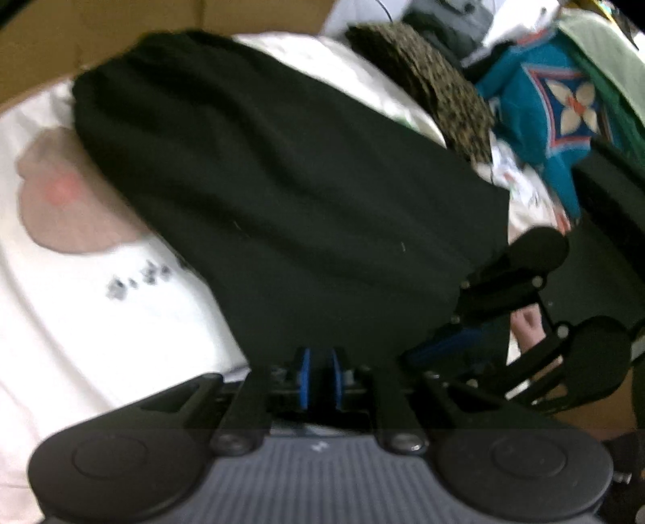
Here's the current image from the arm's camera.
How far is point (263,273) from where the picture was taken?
Maybe 20.4 centimetres.
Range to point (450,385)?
Its depth is about 8.1 centimetres.
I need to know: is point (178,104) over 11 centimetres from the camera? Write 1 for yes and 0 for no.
1
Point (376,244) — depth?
About 24.8 centimetres.
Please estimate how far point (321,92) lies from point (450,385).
They're about 32.7 centimetres apart.
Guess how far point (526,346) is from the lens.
I'd say 26.3 centimetres.
